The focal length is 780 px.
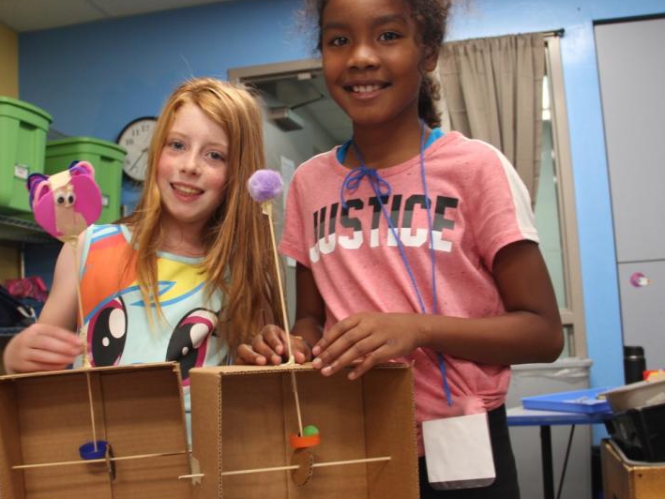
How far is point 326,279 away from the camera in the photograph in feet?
3.55

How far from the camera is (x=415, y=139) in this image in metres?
1.10

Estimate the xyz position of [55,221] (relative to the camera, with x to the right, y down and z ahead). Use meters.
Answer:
(-0.37, -0.04, 1.02)

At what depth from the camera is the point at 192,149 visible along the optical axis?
4.13 feet

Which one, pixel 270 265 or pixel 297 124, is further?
pixel 297 124

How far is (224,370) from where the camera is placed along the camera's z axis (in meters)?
0.83

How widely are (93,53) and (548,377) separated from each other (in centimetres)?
300

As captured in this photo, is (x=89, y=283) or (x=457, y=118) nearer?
(x=89, y=283)

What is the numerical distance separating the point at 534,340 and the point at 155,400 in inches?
18.6

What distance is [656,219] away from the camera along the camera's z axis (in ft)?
12.7

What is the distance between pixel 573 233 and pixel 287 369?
3.31 meters

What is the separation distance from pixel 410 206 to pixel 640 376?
197 centimetres

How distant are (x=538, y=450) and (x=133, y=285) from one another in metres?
2.81

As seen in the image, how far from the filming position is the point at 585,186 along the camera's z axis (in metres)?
3.94

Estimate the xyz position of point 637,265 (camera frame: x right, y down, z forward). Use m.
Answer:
(1.46, 0.08, 3.86)

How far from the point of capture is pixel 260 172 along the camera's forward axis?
0.96 m

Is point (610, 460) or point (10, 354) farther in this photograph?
point (610, 460)

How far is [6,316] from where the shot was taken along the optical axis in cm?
337

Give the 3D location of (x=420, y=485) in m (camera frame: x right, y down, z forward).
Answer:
(0.11, 0.30, 0.99)

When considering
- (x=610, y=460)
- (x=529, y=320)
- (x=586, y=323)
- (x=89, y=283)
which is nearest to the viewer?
(x=529, y=320)

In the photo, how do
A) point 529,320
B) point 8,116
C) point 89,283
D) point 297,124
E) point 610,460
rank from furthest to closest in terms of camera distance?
point 297,124
point 8,116
point 610,460
point 89,283
point 529,320

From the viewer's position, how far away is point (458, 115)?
13.0ft

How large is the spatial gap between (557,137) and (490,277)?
10.3 feet
